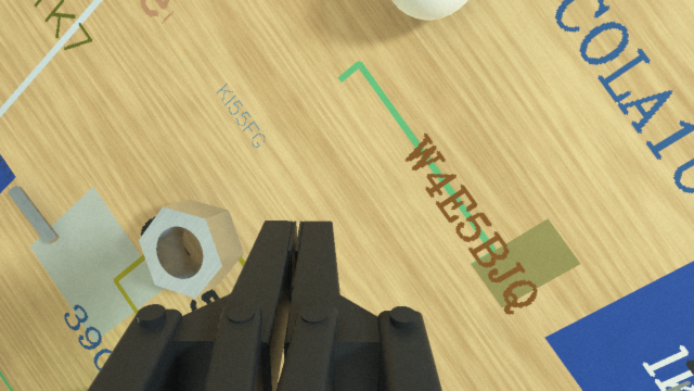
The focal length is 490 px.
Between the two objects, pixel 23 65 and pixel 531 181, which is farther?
pixel 23 65

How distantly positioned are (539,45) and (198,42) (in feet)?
0.483

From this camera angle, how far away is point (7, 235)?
281 mm

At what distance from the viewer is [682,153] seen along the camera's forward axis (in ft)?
0.585

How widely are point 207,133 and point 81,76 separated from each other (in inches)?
2.99

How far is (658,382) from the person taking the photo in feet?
0.634

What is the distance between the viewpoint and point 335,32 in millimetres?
207

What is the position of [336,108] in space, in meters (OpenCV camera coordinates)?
(-0.004, -0.038, 0.213)

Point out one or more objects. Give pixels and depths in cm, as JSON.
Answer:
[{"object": "nut", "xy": [175, 255], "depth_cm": 23.9}]

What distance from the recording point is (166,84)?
9.25 inches

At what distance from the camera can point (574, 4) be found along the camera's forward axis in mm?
180

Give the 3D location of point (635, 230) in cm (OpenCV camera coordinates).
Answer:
(11.0, 1.3, 18.7)

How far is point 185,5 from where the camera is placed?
225 mm

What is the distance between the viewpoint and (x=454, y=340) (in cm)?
21.4

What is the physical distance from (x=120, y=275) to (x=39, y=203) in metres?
0.062

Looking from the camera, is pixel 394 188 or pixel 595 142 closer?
pixel 595 142

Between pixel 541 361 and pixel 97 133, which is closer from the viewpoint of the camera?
pixel 541 361

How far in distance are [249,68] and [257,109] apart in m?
0.018
